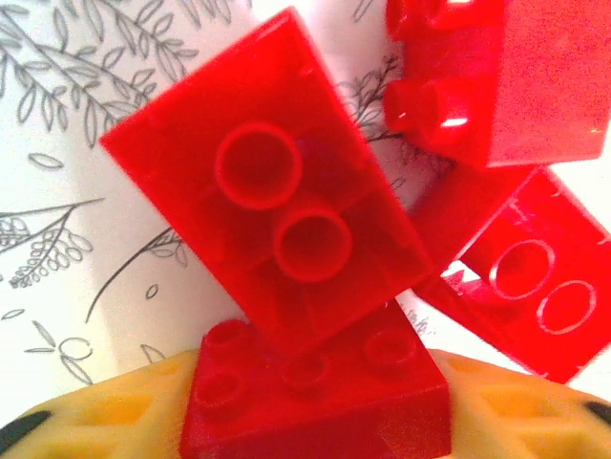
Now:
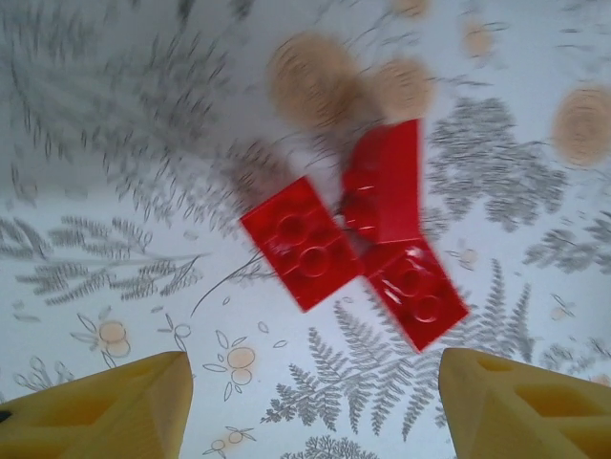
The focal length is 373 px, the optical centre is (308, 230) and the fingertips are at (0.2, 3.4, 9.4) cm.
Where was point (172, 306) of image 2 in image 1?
[42, 307]
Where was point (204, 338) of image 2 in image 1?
[122, 360]
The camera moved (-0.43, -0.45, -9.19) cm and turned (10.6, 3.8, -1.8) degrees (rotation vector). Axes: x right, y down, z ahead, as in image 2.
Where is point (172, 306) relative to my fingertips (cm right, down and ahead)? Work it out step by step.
Same point in image 1: (42, 307)
Lens distortion: small
With the camera's turn undone = (42, 307) rotated by (-10.6, -3.8, 1.8) degrees = (-18, 379)
Parallax in x = -18 − 172 = -190 px
Pixels from centre = -18 − 308 = -326 px
Depth = (focal length × move right − pixels from centre × move ahead) / parallax = (373 × (-0.43) − (-326) × (-9.19)) / (-190) = (-160.39 − 2995.94) / (-190) = -3156.33 / (-190) = 16.6 cm
Right of the camera = (x − centre x) × depth / focal length = (172 − 308) × 16.6 / 373 = -6.1 cm
Down from the camera = (y − centre y) × depth / focal length = (306 − 230) × 16.6 / 373 = 3.4 cm
Offset = (right, down, depth) − fingertips = (-6.1, 3.4, 16.6) − (0.2, 3.4, 9.4) = (-6.3, 0.0, 7.2) cm
Is that point where the fingertips would close? no
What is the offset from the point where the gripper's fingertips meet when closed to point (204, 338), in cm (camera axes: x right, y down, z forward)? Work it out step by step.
Same point in image 1: (122, 360)
Lens distortion: small
With the camera's turn undone = (122, 360) rotated by (-10.6, -3.8, 1.8) degrees = (66, 444)
Parallax in x = 66 − 204 = -138 px
Pixels from centre = 66 − 308 = -242 px
Depth = (focal length × move right − pixels from centre × move ahead) / parallax = (373 × (-0.43) − (-242) × (-9.19)) / (-138) = (-160.39 − 2223.98) / (-138) = -2384.37 / (-138) = 17.3 cm
Right of the camera = (x − centre x) × depth / focal length = (204 − 308) × 17.3 / 373 = -4.8 cm
Down from the camera = (y − centre y) × depth / focal length = (338 − 230) × 17.3 / 373 = 5.0 cm
Offset = (right, down, depth) − fingertips = (-4.8, 5.0, 17.3) − (0.2, 3.4, 9.4) = (-5.0, 1.6, 7.9) cm
Is that point where the fingertips would close? no
